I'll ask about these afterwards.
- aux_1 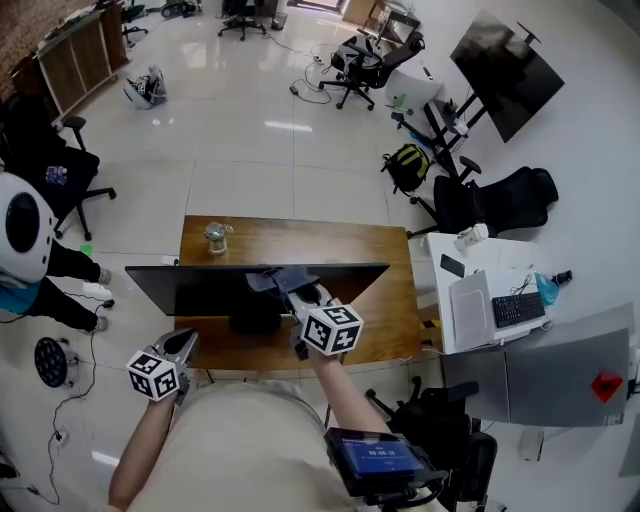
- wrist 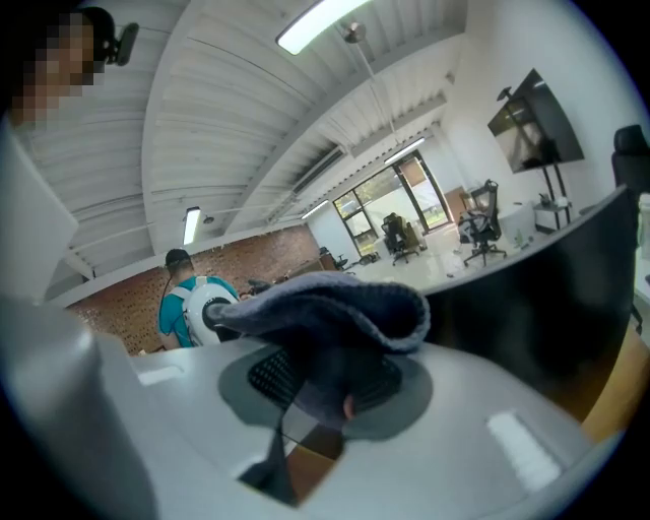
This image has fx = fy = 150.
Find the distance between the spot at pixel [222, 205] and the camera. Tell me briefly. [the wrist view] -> Looks like 2.62 m.
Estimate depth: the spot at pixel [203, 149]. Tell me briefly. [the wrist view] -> The depth is 1.28 m.
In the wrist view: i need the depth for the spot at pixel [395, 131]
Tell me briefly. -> Depth: 2.46 m.
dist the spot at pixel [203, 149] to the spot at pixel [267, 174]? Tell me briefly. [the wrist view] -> Estimated: 1.04 m.
